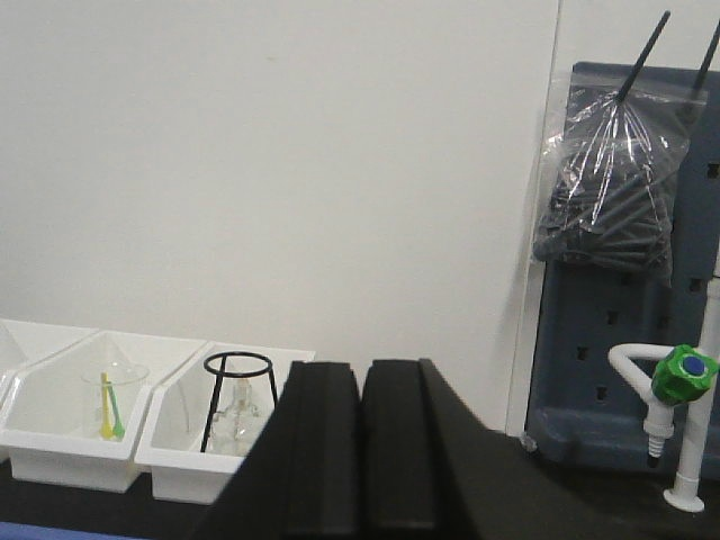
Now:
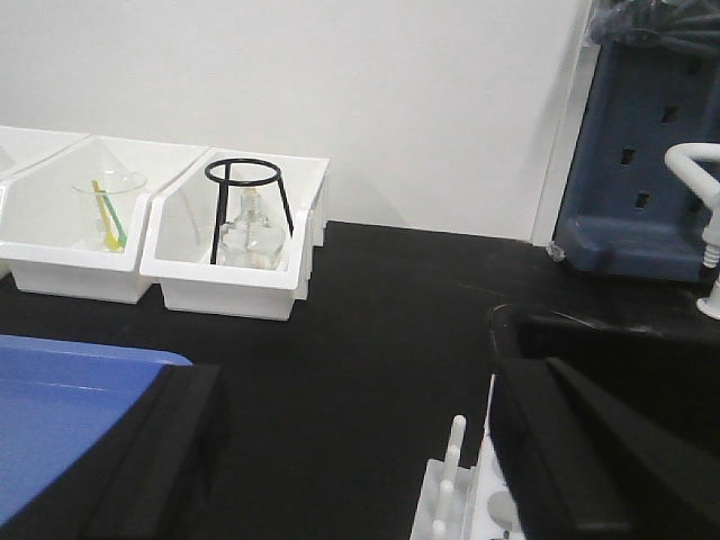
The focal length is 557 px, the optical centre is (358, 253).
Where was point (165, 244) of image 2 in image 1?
[160, 433]
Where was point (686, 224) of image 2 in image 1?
[645, 417]
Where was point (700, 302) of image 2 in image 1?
[666, 493]
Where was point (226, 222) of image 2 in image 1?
[217, 411]
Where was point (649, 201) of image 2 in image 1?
[608, 394]
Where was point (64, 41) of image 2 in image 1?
[91, 249]
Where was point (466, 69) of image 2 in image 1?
[435, 276]
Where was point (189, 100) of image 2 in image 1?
[193, 299]
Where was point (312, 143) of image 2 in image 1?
[300, 337]
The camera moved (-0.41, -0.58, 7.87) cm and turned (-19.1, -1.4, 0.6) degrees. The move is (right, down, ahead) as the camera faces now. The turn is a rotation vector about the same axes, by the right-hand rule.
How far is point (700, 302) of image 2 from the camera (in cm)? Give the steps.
In image 1: (666, 493)
Lens distortion: small
Corrected for the turn = (666, 493) rotated by (19.1, 1.4, -0.6) degrees = (660, 293)
Parallax in x = 660 − 700 = -40 px
Pixels from centre = 660 − 358 = 302 px
Depth = (focal length × move right − pixels from centre × move ahead) / parallax = (557 × (-0.41) − 302 × 7.87) / (-40) = (-228.37 − 2376.74) / (-40) = -2605.11 / (-40) = 65.1 cm
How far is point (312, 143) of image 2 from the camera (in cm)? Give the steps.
In image 1: (300, 337)
Lens distortion: small
Corrected for the turn = (300, 337) rotated by (19.1, 1.4, -0.6) degrees = (313, 150)
Parallax in y = 150 − 143 = 7 px, too small to triangulate
Depth by eye ≈ 75.2 cm
